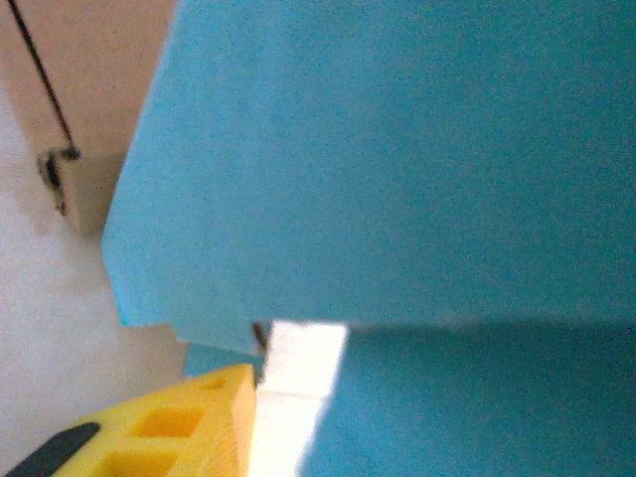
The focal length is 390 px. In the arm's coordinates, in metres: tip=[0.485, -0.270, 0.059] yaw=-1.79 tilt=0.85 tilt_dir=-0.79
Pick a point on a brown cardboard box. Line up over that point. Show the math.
Brown cardboard box: pixel (97, 47)
Spot straight below the gripper: (258, 372)
Gap right in the image ~ -0.054 m
Gap up in the image ~ 0.061 m
Image right, in the arm's axes = (cos(yaw), sin(yaw)) = (cos(-1.79), sin(-1.79)) = (-0.217, -0.976)
Image up, in the arm's axes = (-sin(yaw), cos(yaw)) = (0.976, -0.217)
Move = gap right * image right + gap up * image up = -0.054 * (-0.217, -0.976) + 0.061 * (0.976, -0.217) = (0.071, 0.039) m
New position = tip + move = (0.485, -0.270) + (0.071, 0.039) = (0.556, -0.231) m
Length of the move = sqrt(0.071**2 + 0.039**2) = 0.081 m
Lined up already (within 0.02 m)? 0.081 >= 0.02, so no
